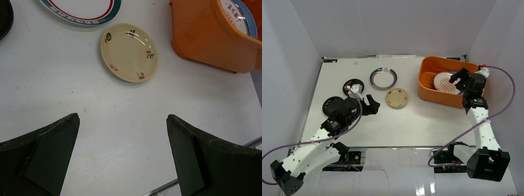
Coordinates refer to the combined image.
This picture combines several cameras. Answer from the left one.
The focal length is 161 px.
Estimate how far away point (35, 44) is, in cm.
31.1
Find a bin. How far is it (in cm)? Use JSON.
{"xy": [204, 37], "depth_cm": 36.9}
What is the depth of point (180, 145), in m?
0.110
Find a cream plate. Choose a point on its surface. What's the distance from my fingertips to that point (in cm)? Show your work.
Where the fingertips would meet: at (122, 117), depth ≈ 14.9 cm
Cream plate: at (129, 52), depth ≈ 39.6 cm
Forward = object depth - fingertip depth = 39.6 - 14.9 = 24.7 cm
Right of the fingertips ≈ 1.0 cm
Down from the fingertips ≈ -13.3 cm
Total distance = sqrt(forward^2 + right^2 + down^2) = sqrt(24.7^2 + 1.0^2 + (-13.3)^2) = 28.1 cm
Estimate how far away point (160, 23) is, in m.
0.465
